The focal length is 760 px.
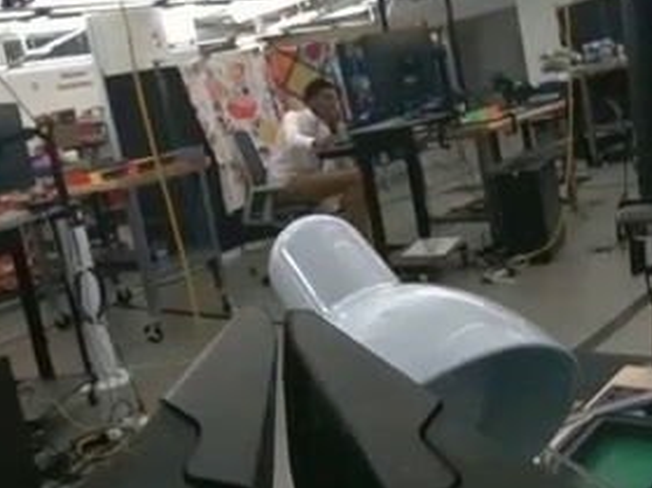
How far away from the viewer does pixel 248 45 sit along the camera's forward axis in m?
5.199

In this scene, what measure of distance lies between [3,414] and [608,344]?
2.279 m

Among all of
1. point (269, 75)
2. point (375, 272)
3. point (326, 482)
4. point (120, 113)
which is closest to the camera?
point (326, 482)

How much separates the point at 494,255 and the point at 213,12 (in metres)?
2.533

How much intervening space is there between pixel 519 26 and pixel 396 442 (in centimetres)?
544.2

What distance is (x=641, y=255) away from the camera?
1154 mm

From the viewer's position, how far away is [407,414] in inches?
2.95

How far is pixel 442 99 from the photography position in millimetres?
4438

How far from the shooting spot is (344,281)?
371 millimetres

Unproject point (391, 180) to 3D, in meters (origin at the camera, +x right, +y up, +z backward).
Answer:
(0.386, 0.398, -4.815)

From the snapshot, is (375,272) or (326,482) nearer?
(326,482)

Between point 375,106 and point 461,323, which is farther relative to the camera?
point 375,106

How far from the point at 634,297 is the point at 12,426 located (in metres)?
2.658

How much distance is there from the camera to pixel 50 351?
3.712m

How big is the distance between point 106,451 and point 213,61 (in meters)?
2.991

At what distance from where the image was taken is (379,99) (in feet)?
14.172

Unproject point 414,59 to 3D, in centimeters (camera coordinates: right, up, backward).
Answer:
(48.6, 104.9, -436.2)

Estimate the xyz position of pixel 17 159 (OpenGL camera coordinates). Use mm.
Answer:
(-1369, 373, -3191)

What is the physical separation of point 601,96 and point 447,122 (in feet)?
4.151

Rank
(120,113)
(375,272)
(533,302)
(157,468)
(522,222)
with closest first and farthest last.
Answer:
(157,468) → (375,272) → (533,302) → (522,222) → (120,113)

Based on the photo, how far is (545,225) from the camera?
4300mm

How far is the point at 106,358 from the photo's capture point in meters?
3.439
